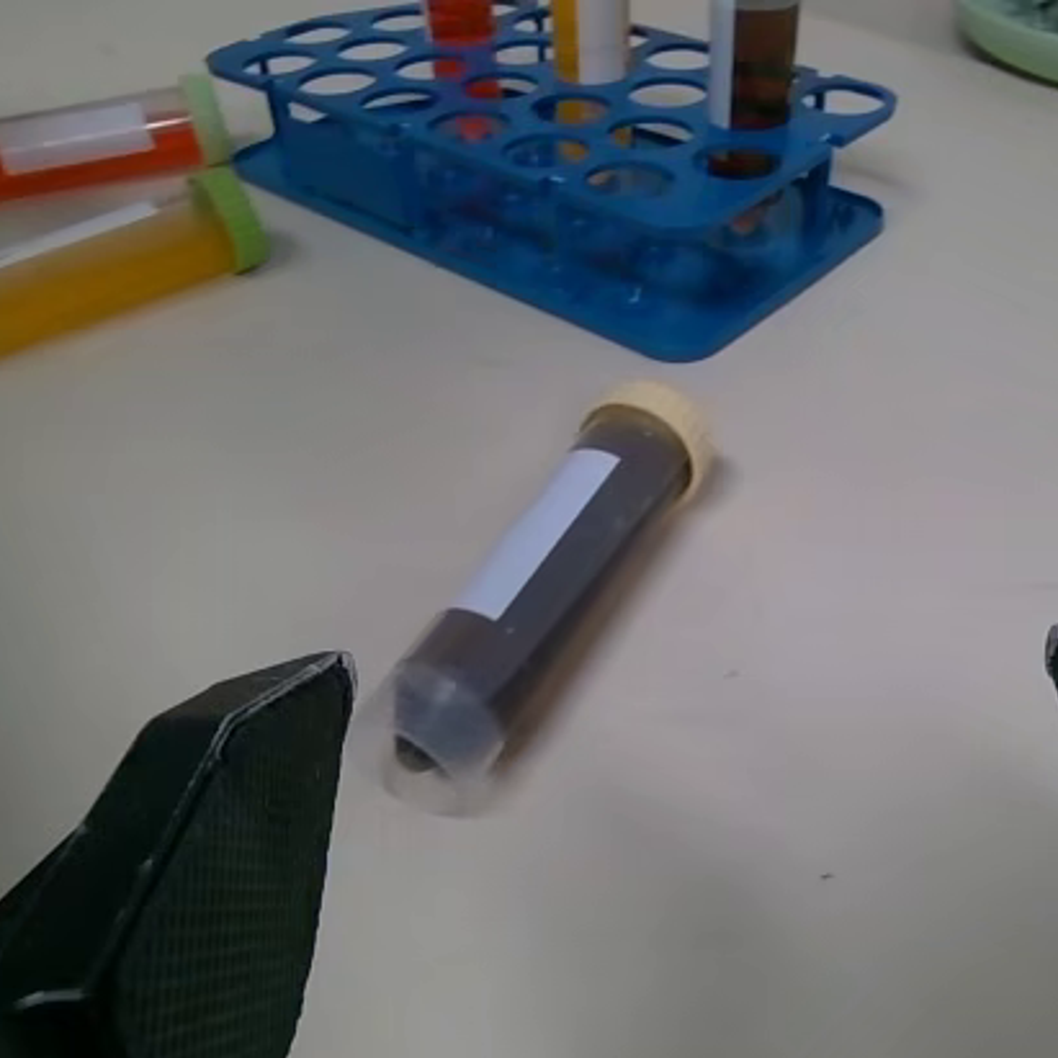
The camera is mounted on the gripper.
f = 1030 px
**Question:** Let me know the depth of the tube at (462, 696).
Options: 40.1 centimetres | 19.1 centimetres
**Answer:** 19.1 centimetres

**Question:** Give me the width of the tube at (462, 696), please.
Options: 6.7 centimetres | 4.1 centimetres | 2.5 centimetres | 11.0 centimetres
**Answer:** 2.5 centimetres

